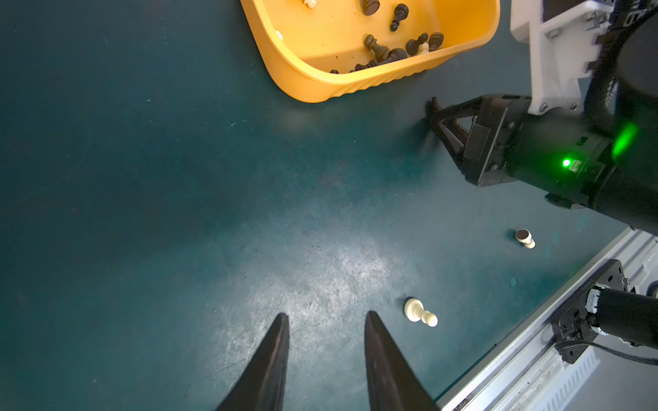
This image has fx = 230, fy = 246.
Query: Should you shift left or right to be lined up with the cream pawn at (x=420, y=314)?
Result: right
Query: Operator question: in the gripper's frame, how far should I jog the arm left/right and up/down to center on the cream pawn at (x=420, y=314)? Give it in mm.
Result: 95 millimetres to the right and 113 millimetres down
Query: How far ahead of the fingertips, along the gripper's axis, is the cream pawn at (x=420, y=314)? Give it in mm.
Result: 96 millimetres
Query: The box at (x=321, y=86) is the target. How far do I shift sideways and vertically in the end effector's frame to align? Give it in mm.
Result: 4 millimetres to the left and 82 millimetres up
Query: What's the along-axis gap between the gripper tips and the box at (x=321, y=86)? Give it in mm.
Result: 124 millimetres
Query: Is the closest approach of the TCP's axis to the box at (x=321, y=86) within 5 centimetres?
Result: nope
